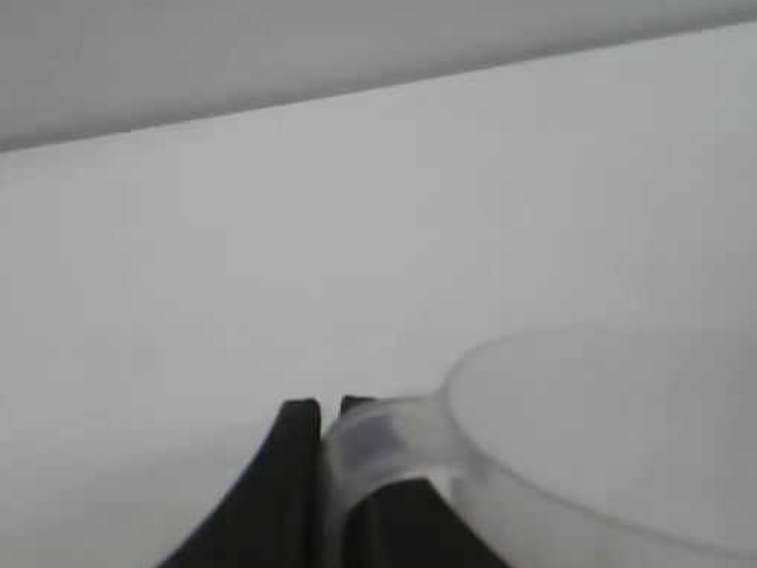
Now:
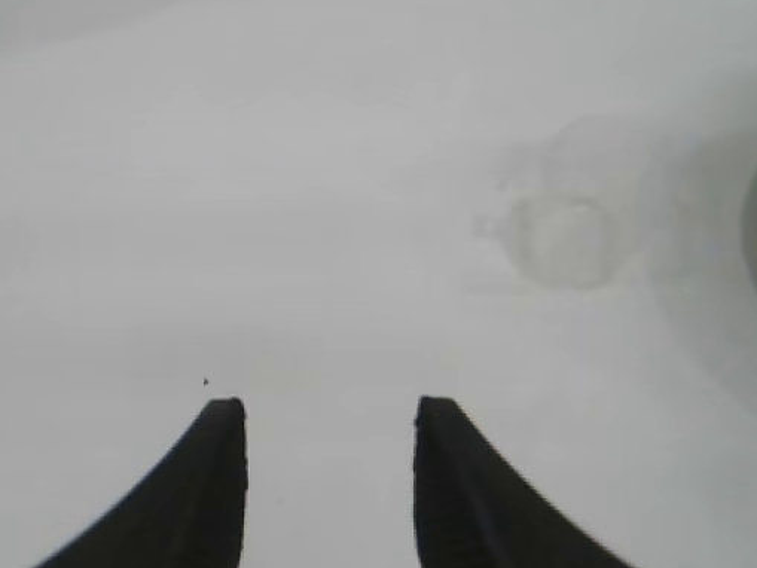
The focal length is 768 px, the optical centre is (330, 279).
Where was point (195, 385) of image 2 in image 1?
out of view
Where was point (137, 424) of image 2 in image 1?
out of view
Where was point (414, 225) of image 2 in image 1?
out of view
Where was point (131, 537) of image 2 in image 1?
on the gripper
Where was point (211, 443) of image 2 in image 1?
on the gripper
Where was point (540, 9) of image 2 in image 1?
[443, 209]
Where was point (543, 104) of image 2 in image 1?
[503, 385]
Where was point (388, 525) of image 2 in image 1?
out of view
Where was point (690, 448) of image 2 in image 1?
out of view
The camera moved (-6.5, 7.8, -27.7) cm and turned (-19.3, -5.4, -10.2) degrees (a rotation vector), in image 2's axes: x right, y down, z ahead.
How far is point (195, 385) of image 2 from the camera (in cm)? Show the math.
In image 1: out of view, so can't triangulate
Depth ≈ 40.6 cm
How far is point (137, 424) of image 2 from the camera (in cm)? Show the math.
In image 1: out of view, so can't triangulate
Depth ≈ 39.7 cm
